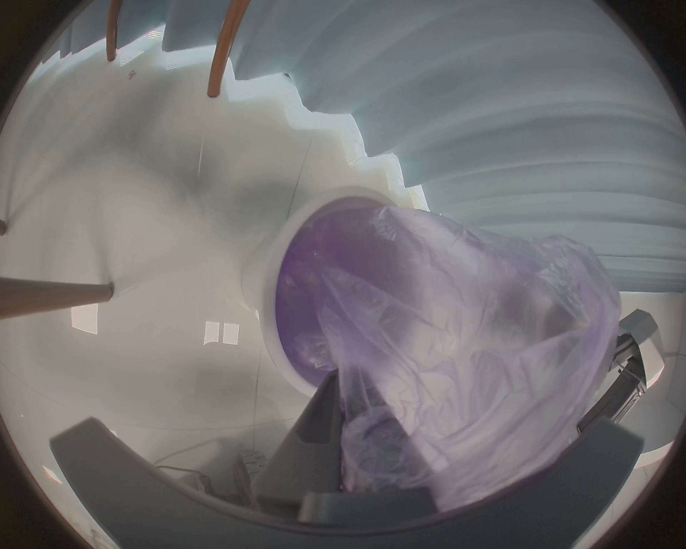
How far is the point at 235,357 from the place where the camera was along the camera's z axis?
302 mm

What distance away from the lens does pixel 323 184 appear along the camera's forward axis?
41.0 cm

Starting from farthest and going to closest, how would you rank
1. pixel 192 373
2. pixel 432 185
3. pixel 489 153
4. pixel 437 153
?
pixel 432 185
pixel 437 153
pixel 489 153
pixel 192 373

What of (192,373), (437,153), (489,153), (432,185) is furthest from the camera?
(432,185)

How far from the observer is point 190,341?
0.252 meters

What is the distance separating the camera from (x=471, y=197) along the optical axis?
540 mm

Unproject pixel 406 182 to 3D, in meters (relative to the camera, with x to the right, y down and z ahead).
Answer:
(0.213, -0.309, 0.559)

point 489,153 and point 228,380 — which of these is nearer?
point 228,380

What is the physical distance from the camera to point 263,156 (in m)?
0.317

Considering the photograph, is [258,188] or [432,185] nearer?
[258,188]

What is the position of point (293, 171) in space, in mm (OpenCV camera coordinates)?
(-106, -223, 361)

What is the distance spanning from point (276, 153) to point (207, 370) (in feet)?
1.466

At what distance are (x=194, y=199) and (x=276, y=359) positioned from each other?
305mm

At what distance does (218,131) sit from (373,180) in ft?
1.387

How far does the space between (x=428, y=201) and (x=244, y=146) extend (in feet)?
2.114

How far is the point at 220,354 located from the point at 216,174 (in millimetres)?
326

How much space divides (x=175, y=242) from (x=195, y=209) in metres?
0.065

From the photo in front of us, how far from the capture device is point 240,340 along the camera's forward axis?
0.310 metres

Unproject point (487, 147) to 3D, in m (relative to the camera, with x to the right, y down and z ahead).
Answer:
(0.376, -0.331, 0.343)

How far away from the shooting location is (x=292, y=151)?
0.353 meters

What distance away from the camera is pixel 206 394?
258 mm

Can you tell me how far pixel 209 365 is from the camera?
10.61 inches

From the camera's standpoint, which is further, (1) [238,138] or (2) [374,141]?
(2) [374,141]
